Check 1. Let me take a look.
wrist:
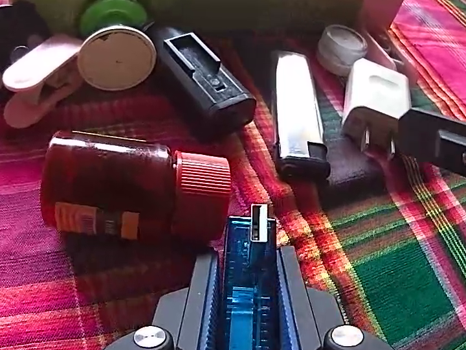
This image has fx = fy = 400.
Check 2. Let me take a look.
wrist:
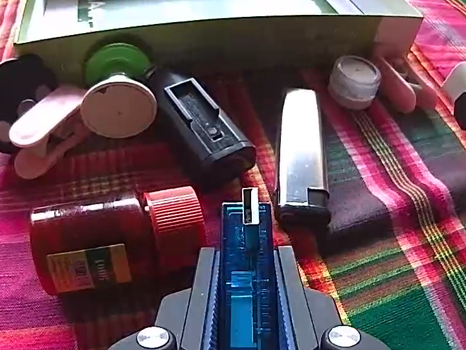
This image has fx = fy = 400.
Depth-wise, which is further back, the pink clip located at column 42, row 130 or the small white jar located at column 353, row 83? small white jar
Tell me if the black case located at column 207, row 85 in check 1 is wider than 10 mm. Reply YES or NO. YES
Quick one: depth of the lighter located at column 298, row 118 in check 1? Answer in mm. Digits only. 172
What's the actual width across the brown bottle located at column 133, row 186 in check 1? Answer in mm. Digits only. 31
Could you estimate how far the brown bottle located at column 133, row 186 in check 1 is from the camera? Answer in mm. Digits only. 112
